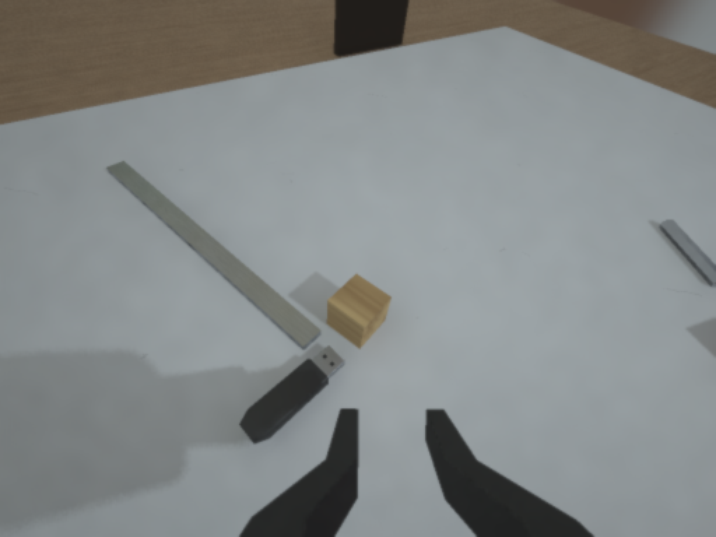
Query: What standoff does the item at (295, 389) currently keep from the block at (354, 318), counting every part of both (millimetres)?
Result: 11
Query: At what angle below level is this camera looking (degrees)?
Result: 50
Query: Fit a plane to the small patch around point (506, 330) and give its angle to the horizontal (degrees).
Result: 0
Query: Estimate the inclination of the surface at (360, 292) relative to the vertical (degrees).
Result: 90
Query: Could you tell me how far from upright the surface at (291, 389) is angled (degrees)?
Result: 90
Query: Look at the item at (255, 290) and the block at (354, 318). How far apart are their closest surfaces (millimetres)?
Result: 7
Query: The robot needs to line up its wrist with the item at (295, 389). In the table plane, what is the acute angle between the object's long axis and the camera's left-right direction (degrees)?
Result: 46
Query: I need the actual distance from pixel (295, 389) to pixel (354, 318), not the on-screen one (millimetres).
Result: 42
